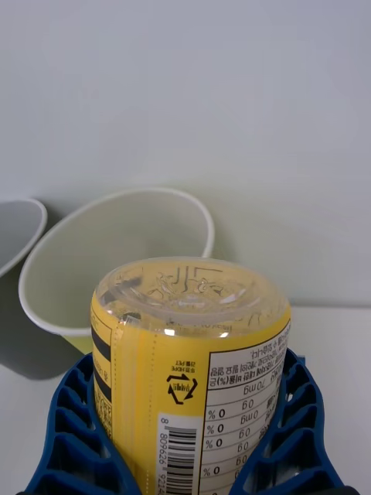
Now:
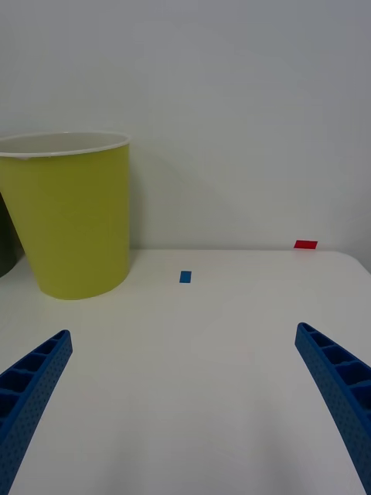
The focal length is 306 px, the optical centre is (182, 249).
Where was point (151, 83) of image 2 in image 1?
[238, 120]
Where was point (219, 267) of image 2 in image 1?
[348, 350]
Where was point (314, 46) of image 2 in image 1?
out of view
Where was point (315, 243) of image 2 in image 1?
out of view
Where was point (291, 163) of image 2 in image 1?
out of view
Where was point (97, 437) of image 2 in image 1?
out of view
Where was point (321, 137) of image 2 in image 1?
out of view
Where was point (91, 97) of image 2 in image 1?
[150, 152]
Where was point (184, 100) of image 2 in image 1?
[296, 139]
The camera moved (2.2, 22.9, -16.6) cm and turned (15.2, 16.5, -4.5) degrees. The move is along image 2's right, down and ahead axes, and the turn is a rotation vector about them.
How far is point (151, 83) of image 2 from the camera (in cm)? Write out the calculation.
Match in image 1: (238, 120)
Lens distortion: small
Without the rotation = (238, 120) rotated by (-15.2, -16.5, 4.5) degrees = (154, 210)
Parallax in y = 210 − 83 = 127 px
Pixels from centre = 210 − 249 = -39 px
Depth = (focal length × move down − pixels from centre × move ahead) ÷ parallax = (306 × 22.9 − (-39) × (-16.6)) ÷ 127 = (7007.4 − 647.4) ÷ 127 = 6360 ÷ 127 = 50.1 cm
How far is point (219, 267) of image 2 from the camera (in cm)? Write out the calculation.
Match in image 1: (348, 350)
Lens distortion: small
Without the rotation = (348, 350) rotated by (-15.2, -16.5, 4.5) degrees = (249, 444)
Parallax in y = 444 − 267 = 177 px
Pixels from centre = 444 − 249 = 195 px
Depth = (focal length × move down − pixels from centre × move ahead) ÷ parallax = (306 × 22.9 − 195 × (-16.6)) ÷ 177 = (7007.4 − (-3237)) ÷ 177 = 10244.4 ÷ 177 = 57.9 cm
